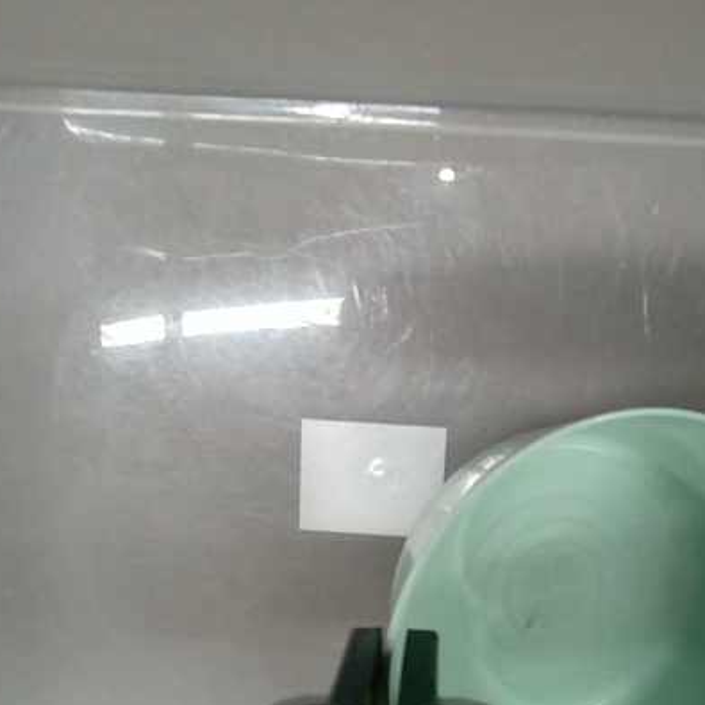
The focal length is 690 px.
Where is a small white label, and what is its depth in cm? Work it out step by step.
Position in the image: (368, 473)
Edge pixels: (368, 534), (374, 424)
Size in pixels = sqrt((374 - 368)^2 + (534 - 424)^2) = 110 px
Physical size: about 3.5 cm
Distance = focal length * physical size / size in pixels = 690 * 3.5 / 110 = 22.0 cm
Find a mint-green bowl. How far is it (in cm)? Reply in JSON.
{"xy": [622, 575], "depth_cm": 21.2}
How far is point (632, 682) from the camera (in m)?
0.214
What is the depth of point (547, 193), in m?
0.199
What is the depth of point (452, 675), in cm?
20.4
